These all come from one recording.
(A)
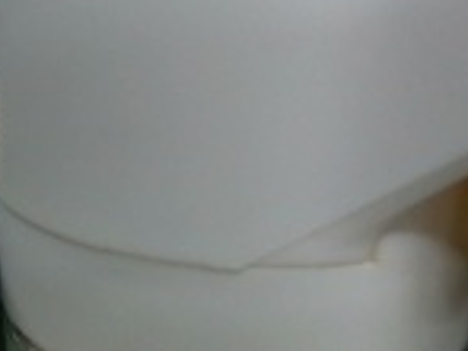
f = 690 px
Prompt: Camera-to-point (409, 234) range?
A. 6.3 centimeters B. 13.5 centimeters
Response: A. 6.3 centimeters

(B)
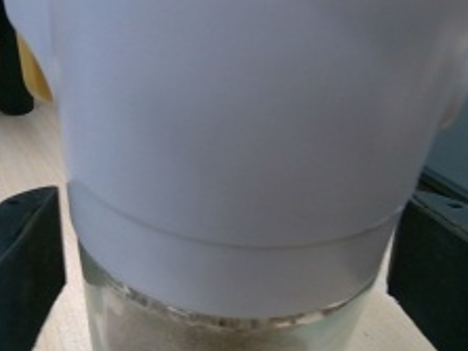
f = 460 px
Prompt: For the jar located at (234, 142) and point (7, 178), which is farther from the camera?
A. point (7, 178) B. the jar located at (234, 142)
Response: A. point (7, 178)

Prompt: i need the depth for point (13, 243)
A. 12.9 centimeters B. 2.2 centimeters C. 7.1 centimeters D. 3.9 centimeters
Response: C. 7.1 centimeters

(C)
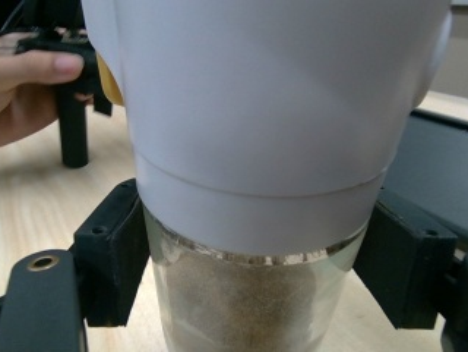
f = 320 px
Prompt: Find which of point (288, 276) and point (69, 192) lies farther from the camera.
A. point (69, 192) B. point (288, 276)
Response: A. point (69, 192)

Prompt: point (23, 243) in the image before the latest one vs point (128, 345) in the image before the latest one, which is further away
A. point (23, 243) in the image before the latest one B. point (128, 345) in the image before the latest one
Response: B. point (128, 345) in the image before the latest one

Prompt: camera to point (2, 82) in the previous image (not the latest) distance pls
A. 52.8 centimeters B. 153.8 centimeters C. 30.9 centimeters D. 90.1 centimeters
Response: C. 30.9 centimeters

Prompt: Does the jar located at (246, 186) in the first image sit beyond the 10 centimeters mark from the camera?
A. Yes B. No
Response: B. No

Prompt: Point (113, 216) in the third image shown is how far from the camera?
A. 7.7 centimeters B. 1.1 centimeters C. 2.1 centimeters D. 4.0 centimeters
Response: A. 7.7 centimeters

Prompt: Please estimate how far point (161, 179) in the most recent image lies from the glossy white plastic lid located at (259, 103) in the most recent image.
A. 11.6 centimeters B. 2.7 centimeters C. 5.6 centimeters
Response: B. 2.7 centimeters

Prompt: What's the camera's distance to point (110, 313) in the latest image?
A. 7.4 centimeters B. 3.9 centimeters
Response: A. 7.4 centimeters

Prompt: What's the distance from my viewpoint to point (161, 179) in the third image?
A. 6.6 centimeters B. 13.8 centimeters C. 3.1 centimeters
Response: A. 6.6 centimeters

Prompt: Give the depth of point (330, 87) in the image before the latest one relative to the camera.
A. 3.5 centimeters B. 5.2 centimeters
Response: B. 5.2 centimeters

